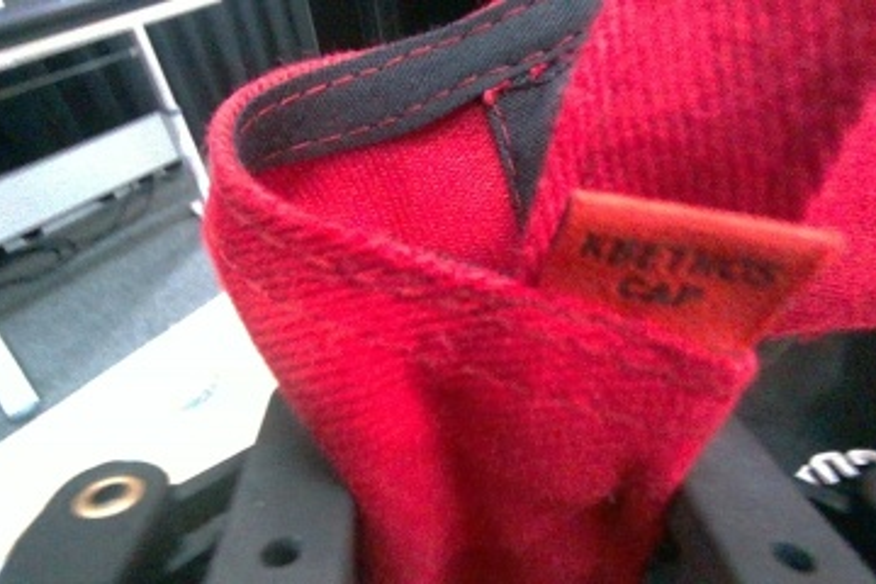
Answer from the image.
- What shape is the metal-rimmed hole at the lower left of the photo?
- The metal-rimmed hole is round, like a ring.
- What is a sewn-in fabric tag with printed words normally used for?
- It is normally used to show the brand or give information about the item it is sewn to.
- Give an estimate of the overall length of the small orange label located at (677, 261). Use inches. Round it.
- 1 inch
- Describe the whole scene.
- A piece of red ribbed fabric with a dark stitched band and an orange tag is bunched up close to the camera, between dark gripper fingers. Behind it are a white surface, a grey floor, a pale metal frame and dark curtain-like material.
